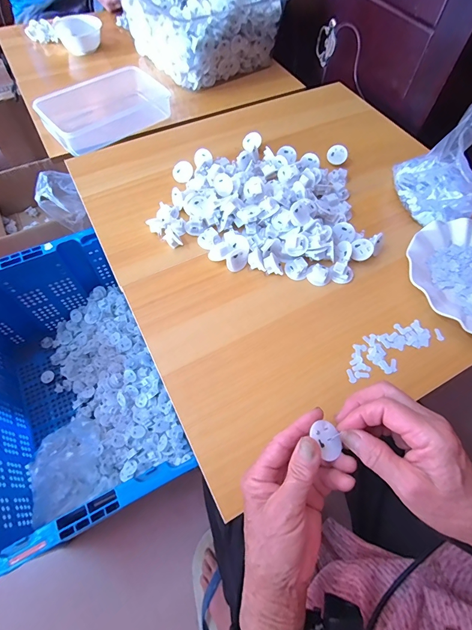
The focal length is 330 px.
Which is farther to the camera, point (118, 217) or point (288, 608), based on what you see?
point (118, 217)

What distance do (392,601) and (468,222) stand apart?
485mm

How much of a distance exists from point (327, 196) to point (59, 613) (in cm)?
101.7

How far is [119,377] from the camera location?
839 mm

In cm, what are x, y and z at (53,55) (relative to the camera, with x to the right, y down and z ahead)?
(-48.1, -68.2, 85.1)

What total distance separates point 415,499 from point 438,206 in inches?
16.20

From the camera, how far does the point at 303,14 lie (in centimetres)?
86.5

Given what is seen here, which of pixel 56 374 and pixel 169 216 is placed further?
pixel 56 374

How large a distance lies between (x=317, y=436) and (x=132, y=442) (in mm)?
606

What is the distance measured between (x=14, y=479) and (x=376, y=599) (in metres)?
0.706

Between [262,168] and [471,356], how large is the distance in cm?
40.2

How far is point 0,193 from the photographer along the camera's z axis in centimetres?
111.0

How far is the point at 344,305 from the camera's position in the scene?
441mm

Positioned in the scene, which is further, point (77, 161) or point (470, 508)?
point (77, 161)

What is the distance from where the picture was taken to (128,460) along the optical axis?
0.771 m

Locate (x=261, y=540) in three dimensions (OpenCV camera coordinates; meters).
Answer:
(0.020, 0.177, 0.270)

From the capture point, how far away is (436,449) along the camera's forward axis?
25.1 centimetres

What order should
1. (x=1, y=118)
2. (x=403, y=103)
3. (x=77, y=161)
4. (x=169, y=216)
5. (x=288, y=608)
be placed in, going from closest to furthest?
(x=288, y=608)
(x=169, y=216)
(x=77, y=161)
(x=403, y=103)
(x=1, y=118)

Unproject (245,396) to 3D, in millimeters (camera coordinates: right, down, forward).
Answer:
(11, 90, 377)

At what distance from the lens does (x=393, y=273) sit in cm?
46.7

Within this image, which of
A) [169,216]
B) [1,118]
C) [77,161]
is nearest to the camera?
[169,216]

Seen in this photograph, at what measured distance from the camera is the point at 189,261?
0.466 metres

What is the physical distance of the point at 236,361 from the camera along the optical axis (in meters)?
0.393
